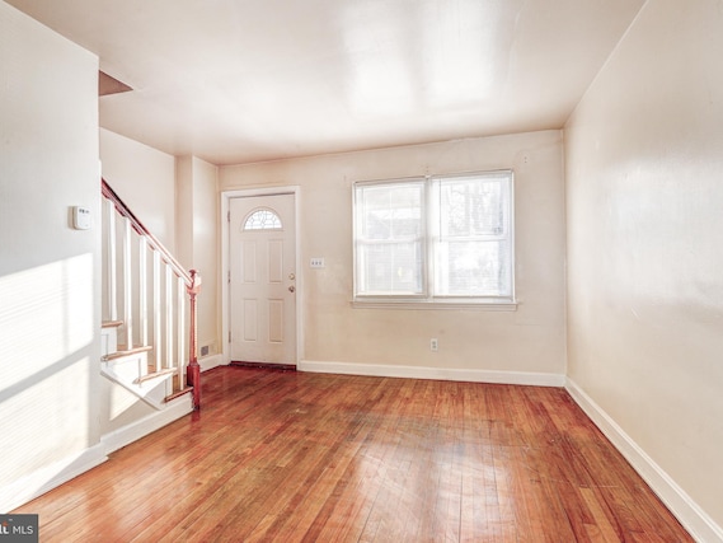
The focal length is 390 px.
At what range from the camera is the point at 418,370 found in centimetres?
416

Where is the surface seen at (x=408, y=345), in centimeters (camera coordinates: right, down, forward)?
(51, 80, 421)

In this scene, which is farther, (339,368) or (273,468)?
(339,368)

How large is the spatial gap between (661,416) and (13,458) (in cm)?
324

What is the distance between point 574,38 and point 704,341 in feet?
5.87

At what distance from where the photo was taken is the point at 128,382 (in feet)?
8.63

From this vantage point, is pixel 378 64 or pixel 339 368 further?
pixel 339 368

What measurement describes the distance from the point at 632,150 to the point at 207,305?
4.35 metres

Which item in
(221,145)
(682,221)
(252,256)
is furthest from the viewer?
(252,256)

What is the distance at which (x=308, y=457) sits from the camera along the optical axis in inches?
95.0

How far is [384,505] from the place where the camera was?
6.27 feet

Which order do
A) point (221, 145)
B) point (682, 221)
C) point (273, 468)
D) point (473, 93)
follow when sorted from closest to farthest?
point (682, 221)
point (273, 468)
point (473, 93)
point (221, 145)

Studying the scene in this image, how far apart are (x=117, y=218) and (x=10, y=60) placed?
2.02 metres

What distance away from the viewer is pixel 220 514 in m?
1.84

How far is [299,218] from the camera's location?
179 inches

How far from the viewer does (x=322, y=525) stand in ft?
5.76

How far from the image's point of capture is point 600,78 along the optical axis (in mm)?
2665

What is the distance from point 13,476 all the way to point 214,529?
42.6 inches

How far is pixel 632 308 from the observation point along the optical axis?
2291mm

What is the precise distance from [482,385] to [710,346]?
2462 millimetres

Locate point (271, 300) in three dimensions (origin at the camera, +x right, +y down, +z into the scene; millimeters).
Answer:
(-1108, 358, 4721)

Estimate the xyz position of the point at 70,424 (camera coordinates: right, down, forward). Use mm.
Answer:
(-1664, 871, 2189)

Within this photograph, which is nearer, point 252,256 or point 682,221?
point 682,221
